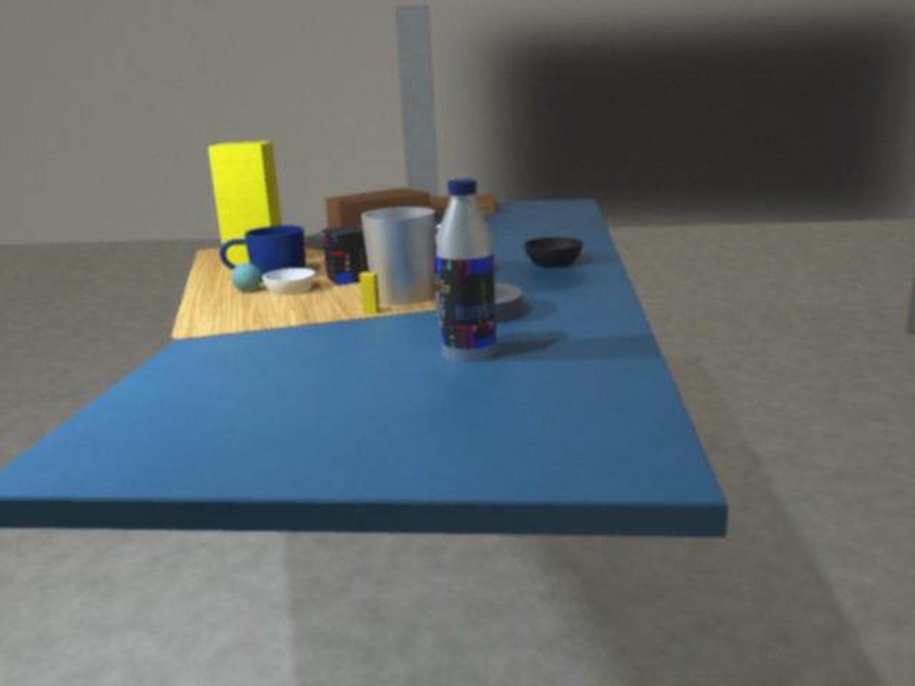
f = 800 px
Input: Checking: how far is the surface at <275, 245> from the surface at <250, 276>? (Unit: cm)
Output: 7.2 cm
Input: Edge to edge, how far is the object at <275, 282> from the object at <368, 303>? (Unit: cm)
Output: 14.4 cm
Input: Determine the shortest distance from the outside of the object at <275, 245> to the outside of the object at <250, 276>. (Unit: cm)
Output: 2.5 cm
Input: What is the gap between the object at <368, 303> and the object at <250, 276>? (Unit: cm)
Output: 21.1 cm
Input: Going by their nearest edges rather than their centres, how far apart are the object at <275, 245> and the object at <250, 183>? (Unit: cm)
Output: 2.8 cm
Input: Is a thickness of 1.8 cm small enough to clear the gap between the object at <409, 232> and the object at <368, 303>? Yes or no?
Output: yes
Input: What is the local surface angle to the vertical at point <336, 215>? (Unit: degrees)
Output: 0°
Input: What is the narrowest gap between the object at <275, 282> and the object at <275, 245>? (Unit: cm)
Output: 1.4 cm
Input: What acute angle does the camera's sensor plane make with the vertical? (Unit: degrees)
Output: 19°
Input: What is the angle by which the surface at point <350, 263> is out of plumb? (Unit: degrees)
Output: 0°
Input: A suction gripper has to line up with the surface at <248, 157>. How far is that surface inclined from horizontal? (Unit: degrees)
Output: 90°
